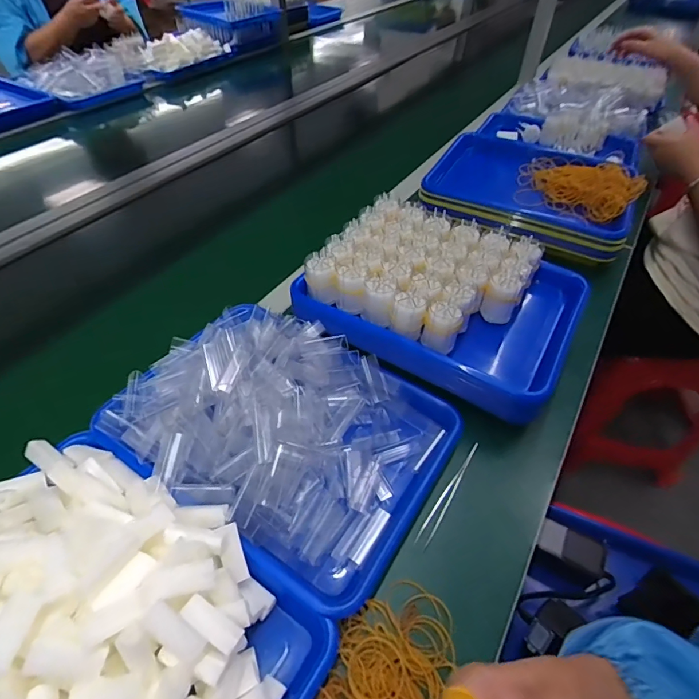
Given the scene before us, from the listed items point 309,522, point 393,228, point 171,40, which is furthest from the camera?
point 171,40

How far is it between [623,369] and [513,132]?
666 millimetres

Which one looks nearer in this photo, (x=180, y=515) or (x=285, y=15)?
(x=180, y=515)

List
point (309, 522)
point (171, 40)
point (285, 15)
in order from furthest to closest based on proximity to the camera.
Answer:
point (285, 15) → point (171, 40) → point (309, 522)

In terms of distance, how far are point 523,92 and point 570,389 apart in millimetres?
1112

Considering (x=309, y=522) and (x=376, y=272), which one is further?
(x=376, y=272)

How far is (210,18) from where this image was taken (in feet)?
5.301

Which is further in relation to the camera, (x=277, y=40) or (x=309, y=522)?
(x=277, y=40)

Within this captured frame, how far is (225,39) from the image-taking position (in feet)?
5.264

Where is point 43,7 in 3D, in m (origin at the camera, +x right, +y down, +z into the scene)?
(-1.013, -1.132, 1.448)

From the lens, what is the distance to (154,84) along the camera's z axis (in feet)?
4.430

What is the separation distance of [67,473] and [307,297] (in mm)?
318

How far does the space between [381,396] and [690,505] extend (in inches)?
47.75

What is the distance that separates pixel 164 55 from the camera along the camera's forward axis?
1.424 metres

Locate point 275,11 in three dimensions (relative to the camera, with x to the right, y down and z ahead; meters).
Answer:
(-0.296, -1.347, 1.746)

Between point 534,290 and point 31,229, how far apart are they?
2.838 ft

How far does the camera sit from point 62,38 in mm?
1422

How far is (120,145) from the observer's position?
6.489ft

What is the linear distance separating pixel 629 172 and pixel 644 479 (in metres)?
0.852

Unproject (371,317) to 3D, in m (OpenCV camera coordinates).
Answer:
(0.027, -0.040, 0.542)

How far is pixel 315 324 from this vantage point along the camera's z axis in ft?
1.780

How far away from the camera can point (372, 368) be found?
0.498 metres

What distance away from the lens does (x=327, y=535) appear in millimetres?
403
